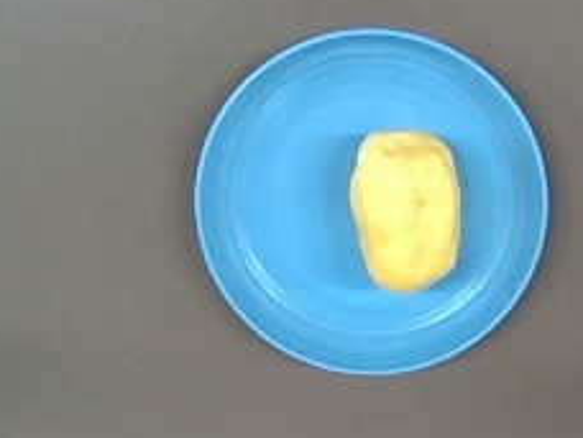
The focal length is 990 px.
Which item needs a wide doorway for the arm to carry it through, the plate at (x=277, y=234) or the potato at (x=402, y=185)?
=> the plate
If a list named the potato at (x=402, y=185) as the compact one and the plate at (x=277, y=234) as the bulky one, would the list contain an error?
=> no
Should someone behind the camera, looking the same way, grab the potato at (x=402, y=185) with their right or left hand if they want to reach across their body?
=> left
